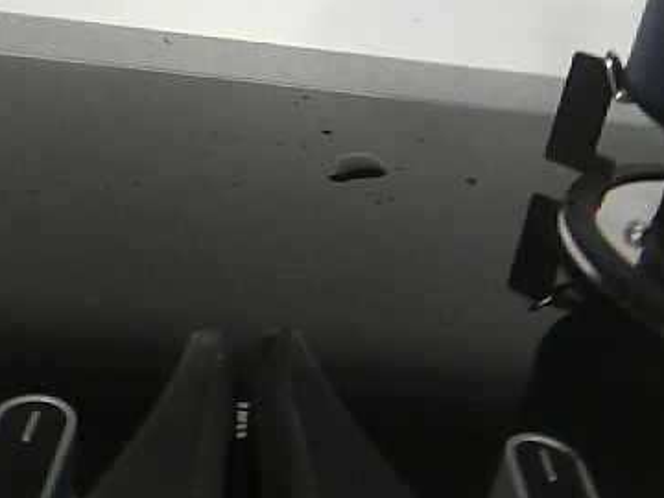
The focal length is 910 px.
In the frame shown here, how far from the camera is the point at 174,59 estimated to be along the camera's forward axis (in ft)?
1.64

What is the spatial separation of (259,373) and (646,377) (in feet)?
0.74

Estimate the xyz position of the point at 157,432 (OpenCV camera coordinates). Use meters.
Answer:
(-0.016, 0.016, 0.083)

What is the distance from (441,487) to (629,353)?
0.338ft

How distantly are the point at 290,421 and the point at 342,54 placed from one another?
50.0cm

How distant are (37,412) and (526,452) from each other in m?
0.10

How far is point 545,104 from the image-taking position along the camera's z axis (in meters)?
0.54

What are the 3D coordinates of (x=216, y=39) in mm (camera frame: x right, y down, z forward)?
(-71, -129, 550)

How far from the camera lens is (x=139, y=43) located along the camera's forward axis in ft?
1.70

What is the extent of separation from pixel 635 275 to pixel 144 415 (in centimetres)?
18.7

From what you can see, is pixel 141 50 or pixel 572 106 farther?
pixel 141 50

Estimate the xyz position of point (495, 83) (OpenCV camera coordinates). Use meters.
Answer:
(0.100, -0.101, 0.560)

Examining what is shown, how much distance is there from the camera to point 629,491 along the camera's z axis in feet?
0.83

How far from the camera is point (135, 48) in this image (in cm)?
50.9

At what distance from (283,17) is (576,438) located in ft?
1.18

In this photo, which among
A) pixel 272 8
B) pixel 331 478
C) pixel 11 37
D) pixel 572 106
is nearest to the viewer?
pixel 331 478

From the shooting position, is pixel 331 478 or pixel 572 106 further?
pixel 572 106

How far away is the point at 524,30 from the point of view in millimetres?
581

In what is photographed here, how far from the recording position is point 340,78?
1.703 ft

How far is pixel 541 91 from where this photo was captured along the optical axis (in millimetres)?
558

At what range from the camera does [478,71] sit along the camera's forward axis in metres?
0.58

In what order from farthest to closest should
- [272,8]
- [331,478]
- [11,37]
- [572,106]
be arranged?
1. [272,8]
2. [11,37]
3. [572,106]
4. [331,478]
